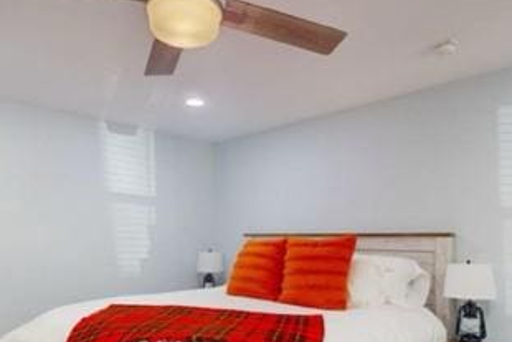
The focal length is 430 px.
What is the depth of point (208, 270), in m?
4.297
